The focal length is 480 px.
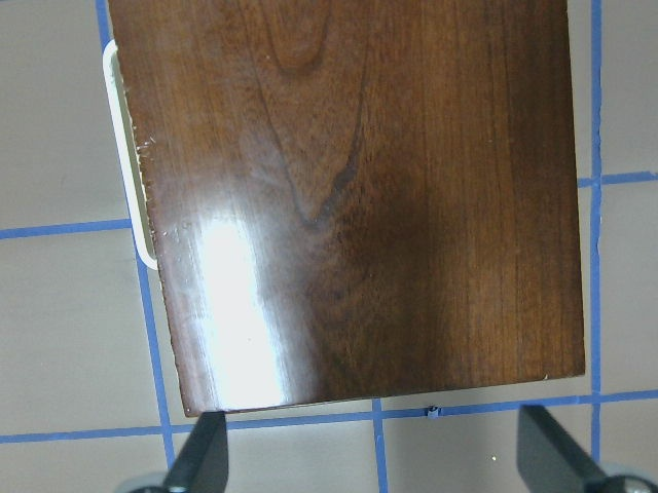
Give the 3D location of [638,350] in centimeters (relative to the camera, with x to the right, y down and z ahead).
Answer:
(33.4, 11.1, 51.7)

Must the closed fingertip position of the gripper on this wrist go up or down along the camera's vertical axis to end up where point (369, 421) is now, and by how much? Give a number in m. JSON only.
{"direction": "down", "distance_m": 0.137}

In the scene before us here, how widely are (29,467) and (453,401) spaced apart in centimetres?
50.0

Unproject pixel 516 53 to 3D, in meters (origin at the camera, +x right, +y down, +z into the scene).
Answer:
(0.104, -0.110, 0.268)

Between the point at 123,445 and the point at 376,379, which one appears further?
the point at 123,445

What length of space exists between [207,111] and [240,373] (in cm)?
16.2

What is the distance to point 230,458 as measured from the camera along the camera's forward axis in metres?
0.548

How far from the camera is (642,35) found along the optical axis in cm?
46.6

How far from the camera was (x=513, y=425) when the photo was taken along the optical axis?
0.532 m

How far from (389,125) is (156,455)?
1.561 feet

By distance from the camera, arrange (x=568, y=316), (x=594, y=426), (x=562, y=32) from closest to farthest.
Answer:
(x=562, y=32), (x=568, y=316), (x=594, y=426)

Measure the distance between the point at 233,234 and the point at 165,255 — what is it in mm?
45

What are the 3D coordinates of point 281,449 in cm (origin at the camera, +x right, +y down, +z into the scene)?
(-5.8, 23.0, 54.4)

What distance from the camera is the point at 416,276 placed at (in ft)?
0.960

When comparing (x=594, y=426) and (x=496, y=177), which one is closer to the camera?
(x=496, y=177)

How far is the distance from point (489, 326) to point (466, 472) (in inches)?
12.82

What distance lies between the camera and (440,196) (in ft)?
0.932

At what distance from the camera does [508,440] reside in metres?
0.535

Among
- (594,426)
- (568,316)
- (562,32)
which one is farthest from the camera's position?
(594,426)

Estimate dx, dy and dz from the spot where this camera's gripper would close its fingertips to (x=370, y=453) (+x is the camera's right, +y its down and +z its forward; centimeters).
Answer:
(3.2, 17.6, 38.1)

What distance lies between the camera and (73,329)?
0.529 metres

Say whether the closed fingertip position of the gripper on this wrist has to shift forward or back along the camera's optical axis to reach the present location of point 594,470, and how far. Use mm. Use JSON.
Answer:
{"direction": "back", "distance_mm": 49}

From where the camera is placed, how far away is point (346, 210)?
286mm

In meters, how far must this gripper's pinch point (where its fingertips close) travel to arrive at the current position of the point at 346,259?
0.141

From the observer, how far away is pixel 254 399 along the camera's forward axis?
1.006 feet

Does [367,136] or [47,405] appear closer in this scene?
[367,136]

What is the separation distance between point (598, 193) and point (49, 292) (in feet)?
1.953
